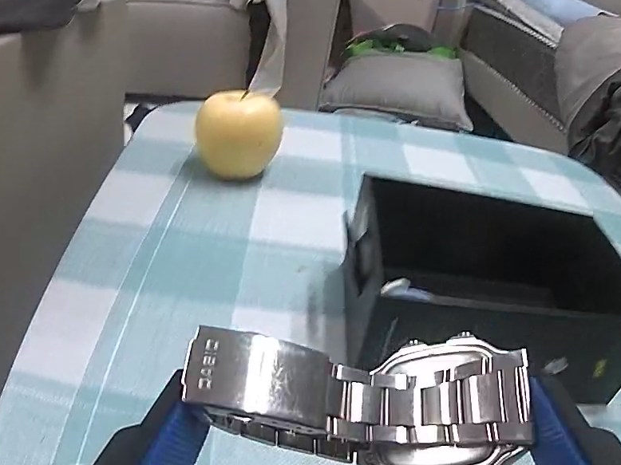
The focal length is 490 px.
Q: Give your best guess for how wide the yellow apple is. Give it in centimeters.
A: 7.1 centimetres
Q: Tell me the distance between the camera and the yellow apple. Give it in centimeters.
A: 36.8 centimetres
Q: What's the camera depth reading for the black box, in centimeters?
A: 35.6 centimetres
